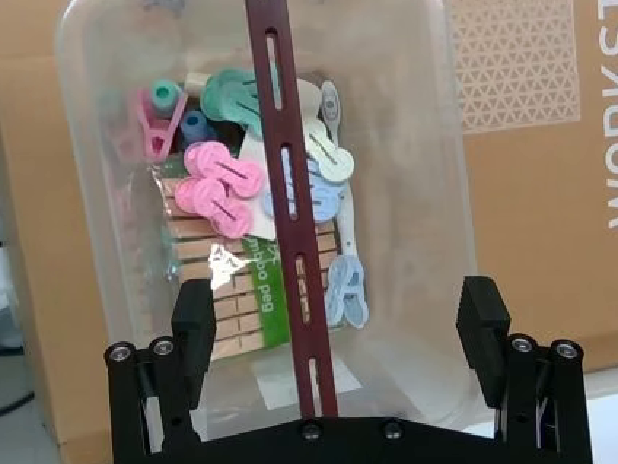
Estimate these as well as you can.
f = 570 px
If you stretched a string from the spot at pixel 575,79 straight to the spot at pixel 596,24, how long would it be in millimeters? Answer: 50
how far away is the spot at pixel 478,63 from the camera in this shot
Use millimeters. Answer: 466
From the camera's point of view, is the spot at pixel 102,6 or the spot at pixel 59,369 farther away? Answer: spot at pixel 59,369
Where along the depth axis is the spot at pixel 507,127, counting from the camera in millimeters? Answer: 476
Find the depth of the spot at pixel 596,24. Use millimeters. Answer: 482
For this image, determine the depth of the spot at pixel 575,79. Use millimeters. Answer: 483
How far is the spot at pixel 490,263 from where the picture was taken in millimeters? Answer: 487
